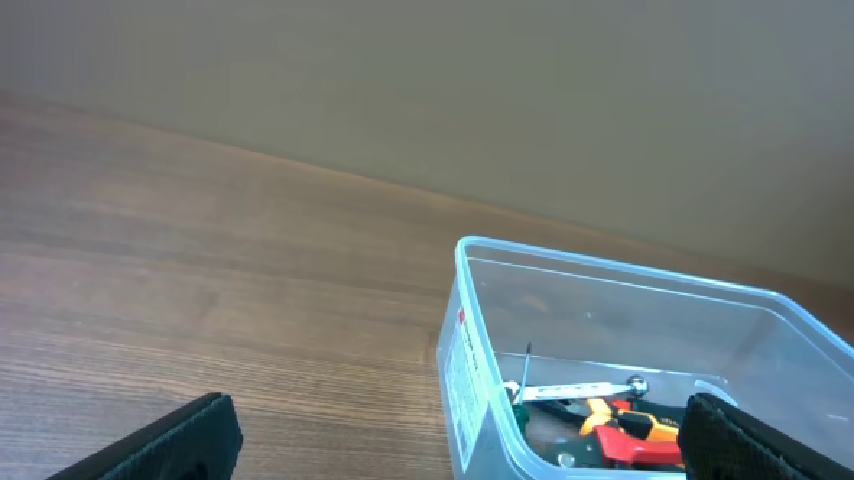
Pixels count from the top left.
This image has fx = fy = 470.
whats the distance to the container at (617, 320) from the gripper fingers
Approx. 0.316m.
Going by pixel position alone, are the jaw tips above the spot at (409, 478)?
Yes.
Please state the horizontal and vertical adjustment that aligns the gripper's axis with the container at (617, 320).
0.126m right / 0.148m down.
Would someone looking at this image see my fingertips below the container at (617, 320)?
Yes.
